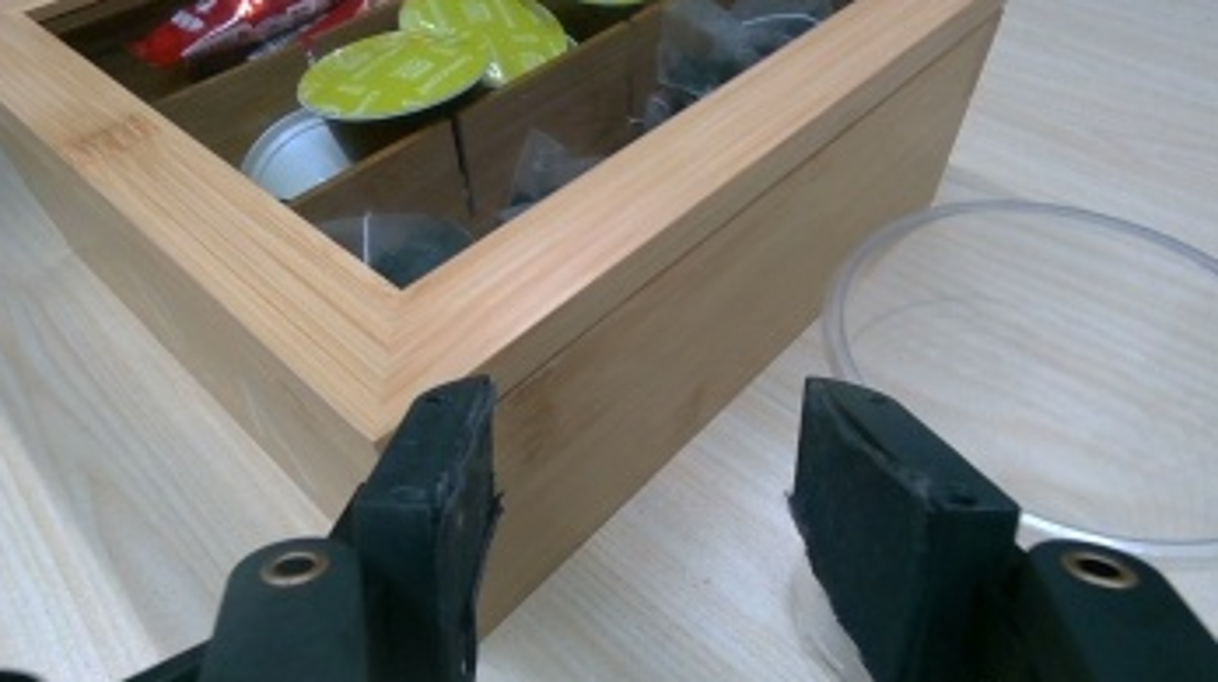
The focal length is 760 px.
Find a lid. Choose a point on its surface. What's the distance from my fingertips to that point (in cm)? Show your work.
Where the fingertips would meet: at (640, 428), depth ~ 11.2 cm
Lid: at (397, 71), depth ~ 19.9 cm
Forward = object depth - fingertip depth = 19.9 - 11.2 = 8.7 cm
Right of the fingertips ~ -5.7 cm
Down from the fingertips ~ -8.8 cm
Straight-line distance = sqrt(forward**2 + right**2 + down**2) = sqrt(8.7**2 + (-5.7)**2 + (-8.8)**2) = 13.6 cm
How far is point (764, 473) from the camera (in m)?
0.21
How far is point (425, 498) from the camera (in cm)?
7.0
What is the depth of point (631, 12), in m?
0.25
